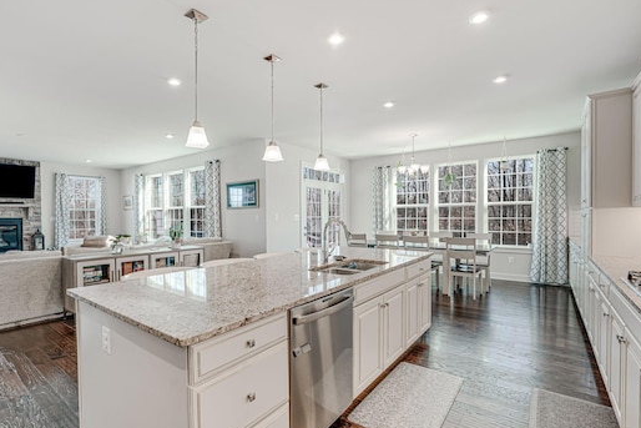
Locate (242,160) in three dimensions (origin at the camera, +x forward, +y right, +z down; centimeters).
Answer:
(627, -150, -101)

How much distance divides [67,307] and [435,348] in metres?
4.47

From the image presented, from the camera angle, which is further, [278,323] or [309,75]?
[309,75]

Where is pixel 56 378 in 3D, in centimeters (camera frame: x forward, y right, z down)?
(258, -213, 133)

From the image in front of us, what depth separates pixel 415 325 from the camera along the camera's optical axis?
3.02 meters

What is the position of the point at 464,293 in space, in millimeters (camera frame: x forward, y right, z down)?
(5113, 2243, 1254)

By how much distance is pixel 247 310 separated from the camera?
1.43 meters

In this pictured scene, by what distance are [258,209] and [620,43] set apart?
197 inches

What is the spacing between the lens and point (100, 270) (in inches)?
169

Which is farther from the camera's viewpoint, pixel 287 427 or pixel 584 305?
pixel 584 305

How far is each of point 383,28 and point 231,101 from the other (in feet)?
7.29

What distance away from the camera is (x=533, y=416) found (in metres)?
2.08

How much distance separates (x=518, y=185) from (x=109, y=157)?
9.03 m

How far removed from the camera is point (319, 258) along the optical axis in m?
2.93

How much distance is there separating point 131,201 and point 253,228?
5201 millimetres

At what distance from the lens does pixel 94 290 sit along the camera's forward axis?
180 cm

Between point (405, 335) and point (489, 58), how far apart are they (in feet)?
8.46

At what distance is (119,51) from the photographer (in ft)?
9.24

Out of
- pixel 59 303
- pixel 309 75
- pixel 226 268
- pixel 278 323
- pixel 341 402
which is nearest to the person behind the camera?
pixel 278 323

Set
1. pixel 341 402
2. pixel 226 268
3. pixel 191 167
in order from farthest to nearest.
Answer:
pixel 191 167 → pixel 226 268 → pixel 341 402

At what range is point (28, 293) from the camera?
3.90 metres

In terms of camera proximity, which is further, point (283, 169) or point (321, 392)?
point (283, 169)

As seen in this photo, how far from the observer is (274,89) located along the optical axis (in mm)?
3716
